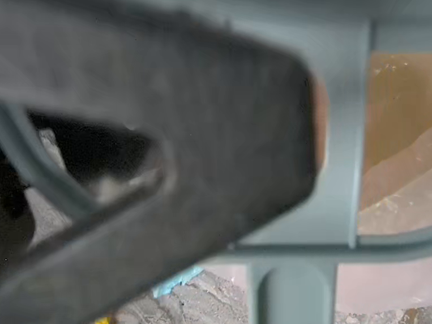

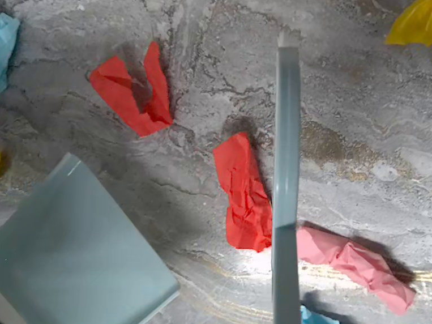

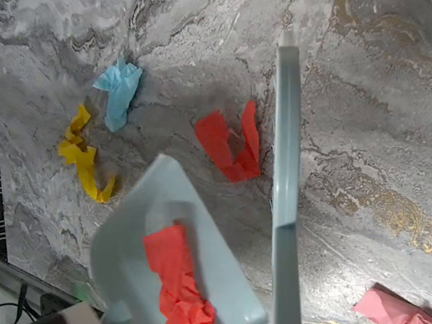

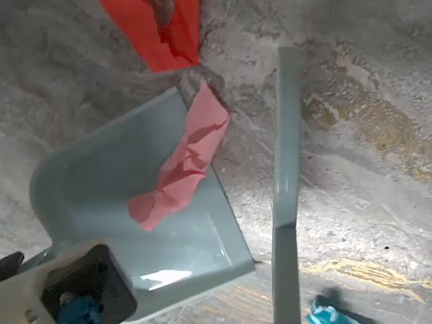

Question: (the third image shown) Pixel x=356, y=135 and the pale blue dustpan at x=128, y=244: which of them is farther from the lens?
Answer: the pale blue dustpan at x=128, y=244

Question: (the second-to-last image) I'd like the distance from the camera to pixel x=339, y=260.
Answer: approximately 0.296 meters

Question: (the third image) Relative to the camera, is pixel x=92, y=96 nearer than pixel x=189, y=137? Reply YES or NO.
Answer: NO

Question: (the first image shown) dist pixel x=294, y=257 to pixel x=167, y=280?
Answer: approximately 0.034 meters

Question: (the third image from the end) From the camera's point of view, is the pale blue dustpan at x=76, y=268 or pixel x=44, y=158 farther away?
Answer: pixel x=44, y=158

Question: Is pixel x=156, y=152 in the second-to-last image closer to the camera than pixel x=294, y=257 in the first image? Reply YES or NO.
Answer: NO

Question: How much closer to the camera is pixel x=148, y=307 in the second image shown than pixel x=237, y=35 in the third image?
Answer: 0.050 meters

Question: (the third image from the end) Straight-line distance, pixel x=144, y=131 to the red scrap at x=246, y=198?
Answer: approximately 0.100 meters

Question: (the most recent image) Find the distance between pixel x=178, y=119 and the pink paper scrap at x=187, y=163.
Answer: approximately 0.029 meters

